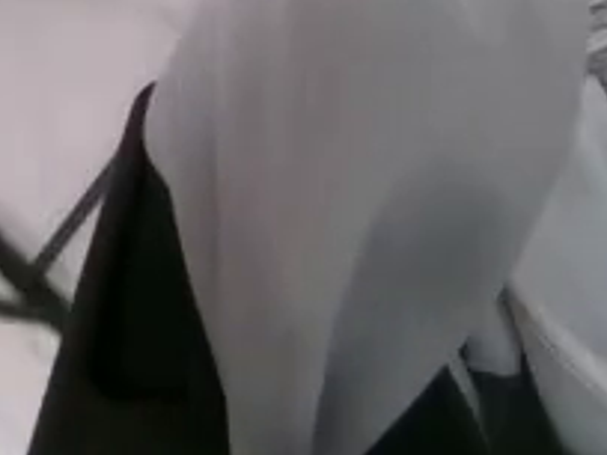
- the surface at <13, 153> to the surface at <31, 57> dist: 0.14 m.
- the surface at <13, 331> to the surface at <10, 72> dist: 0.36 m.
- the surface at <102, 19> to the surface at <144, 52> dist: 0.09 m.
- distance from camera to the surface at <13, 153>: 1.27 m.
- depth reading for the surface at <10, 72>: 1.29 m.
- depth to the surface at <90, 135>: 1.24 m.
